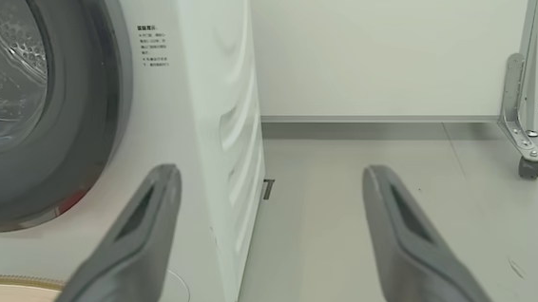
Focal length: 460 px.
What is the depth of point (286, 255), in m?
0.89
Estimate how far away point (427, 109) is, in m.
1.16
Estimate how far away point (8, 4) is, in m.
0.52
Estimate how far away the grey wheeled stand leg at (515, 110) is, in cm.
108.4
